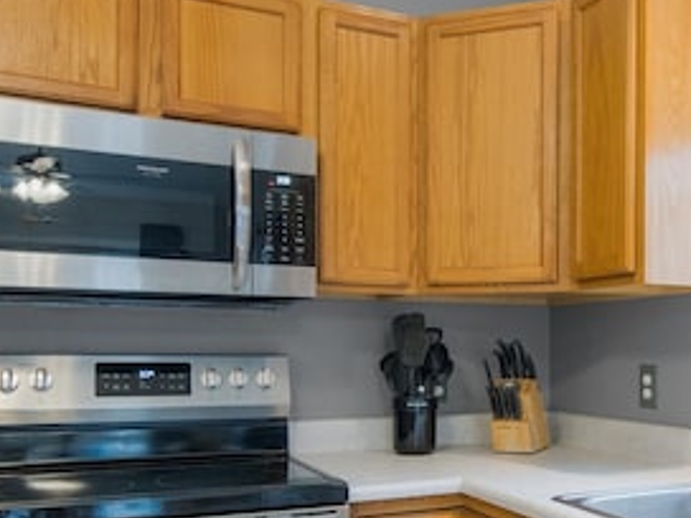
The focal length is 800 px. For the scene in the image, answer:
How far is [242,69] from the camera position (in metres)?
2.25

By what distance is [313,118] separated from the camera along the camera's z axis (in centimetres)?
230

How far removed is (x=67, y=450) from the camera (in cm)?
220

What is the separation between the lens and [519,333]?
275 centimetres

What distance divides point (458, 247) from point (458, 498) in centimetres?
72

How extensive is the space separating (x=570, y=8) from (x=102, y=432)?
170 cm

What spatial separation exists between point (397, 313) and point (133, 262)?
891 mm

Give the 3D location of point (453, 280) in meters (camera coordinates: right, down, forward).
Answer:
(0.31, 0.06, 2.28)

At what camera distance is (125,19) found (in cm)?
217

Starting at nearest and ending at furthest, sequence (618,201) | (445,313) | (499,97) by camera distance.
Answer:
(618,201), (499,97), (445,313)

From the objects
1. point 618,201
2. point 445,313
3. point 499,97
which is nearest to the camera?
point 618,201

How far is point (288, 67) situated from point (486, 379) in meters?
1.18

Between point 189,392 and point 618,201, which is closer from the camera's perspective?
point 618,201

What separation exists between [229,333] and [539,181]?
1.02m

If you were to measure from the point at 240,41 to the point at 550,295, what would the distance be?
1.14 metres

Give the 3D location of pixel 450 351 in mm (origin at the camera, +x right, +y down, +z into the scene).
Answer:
(361, 315, 2679)

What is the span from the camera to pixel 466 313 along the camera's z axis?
8.83 ft

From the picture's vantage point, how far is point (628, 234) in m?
1.88

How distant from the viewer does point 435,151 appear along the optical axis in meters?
2.35

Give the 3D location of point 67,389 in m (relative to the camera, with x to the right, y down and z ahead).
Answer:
(-0.72, 0.35, 2.25)

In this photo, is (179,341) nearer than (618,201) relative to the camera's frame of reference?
No

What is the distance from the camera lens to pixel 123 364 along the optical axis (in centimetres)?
230

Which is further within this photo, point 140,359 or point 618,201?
point 140,359
